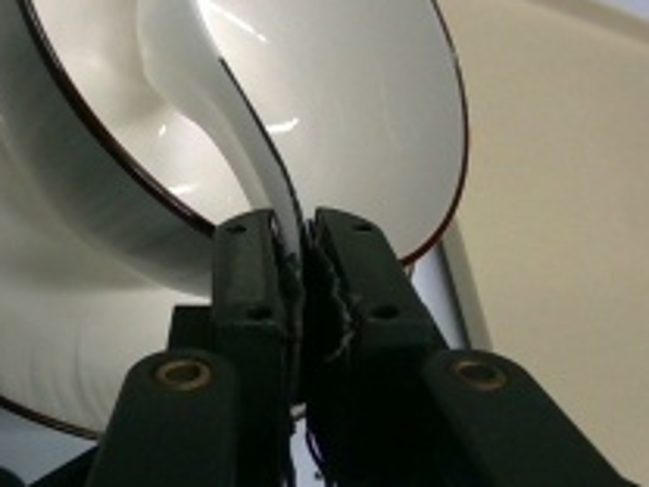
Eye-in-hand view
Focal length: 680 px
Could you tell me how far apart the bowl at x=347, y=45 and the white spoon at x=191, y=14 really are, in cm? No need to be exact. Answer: It's about 6 cm.
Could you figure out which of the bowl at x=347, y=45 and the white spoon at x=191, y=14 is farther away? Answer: The bowl is further away.
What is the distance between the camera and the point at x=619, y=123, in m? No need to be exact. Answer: Somewhere near 0.42 m.
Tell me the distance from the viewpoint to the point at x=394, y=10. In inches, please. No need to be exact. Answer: 7 in or so.
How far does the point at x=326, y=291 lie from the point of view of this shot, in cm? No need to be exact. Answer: Around 9 cm.
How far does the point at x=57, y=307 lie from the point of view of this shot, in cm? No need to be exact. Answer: I'd estimate 15 cm.
